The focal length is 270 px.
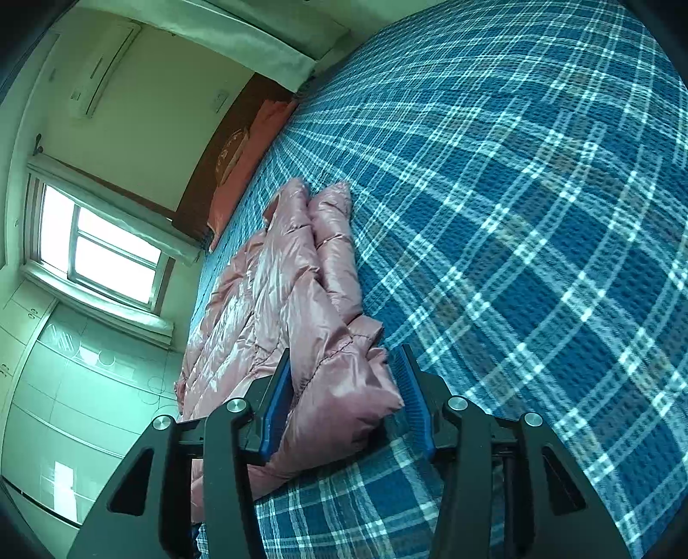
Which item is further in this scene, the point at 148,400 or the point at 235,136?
the point at 148,400

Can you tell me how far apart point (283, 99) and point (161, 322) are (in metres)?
2.24

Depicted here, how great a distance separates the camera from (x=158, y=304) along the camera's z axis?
6.786ft

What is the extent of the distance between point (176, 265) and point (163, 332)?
74.7 centimetres

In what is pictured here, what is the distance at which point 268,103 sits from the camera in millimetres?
1271

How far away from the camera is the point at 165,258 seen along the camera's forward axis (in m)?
1.89

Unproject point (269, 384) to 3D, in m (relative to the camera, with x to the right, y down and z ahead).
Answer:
(-0.030, 0.037, 0.092)

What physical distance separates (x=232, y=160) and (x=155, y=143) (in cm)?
84.1

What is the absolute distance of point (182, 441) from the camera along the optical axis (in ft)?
0.20

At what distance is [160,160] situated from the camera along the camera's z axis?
1.42 metres

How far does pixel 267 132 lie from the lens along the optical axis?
1.16 meters

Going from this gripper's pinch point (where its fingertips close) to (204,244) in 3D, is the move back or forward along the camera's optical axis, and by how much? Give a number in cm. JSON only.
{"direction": "forward", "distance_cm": 167.2}

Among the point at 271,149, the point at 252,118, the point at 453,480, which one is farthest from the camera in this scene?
the point at 252,118

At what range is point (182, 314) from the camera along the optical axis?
2.17 m

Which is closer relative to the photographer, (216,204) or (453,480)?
(453,480)

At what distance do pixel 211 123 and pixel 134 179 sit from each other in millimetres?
770

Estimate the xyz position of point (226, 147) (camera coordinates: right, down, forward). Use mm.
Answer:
(-709, -818, 1267)

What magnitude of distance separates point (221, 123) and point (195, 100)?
314mm

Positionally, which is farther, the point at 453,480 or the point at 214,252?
the point at 214,252

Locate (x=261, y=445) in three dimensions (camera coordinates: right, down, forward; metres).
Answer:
(-0.025, 0.046, 0.063)

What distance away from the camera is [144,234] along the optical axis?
149.8cm

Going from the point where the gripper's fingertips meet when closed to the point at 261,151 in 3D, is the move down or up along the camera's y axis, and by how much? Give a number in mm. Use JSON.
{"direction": "up", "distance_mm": 738}

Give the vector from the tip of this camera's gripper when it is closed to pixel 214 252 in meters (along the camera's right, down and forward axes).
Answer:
(-0.740, -0.229, 1.192)

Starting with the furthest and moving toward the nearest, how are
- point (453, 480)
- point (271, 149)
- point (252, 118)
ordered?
point (252, 118), point (271, 149), point (453, 480)

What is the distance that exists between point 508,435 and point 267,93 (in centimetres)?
192.5

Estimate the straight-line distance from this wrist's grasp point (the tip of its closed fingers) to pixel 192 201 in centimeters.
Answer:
199.8

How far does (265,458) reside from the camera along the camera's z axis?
0.202 feet
